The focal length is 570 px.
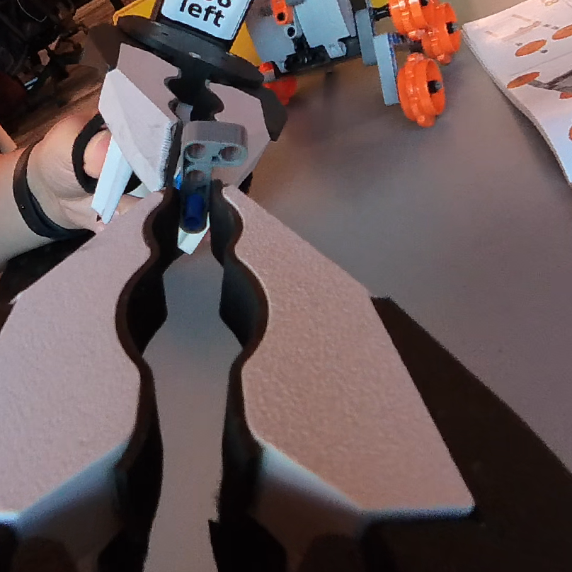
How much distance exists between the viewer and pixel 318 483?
0.230 feet

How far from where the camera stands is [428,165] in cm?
30.7

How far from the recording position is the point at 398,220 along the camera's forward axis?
28.7 centimetres

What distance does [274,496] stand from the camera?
0.073 metres

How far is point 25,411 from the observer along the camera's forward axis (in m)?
0.073

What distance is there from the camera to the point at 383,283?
0.263 metres

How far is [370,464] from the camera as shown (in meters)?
0.074

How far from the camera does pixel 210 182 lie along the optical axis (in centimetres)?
13.8
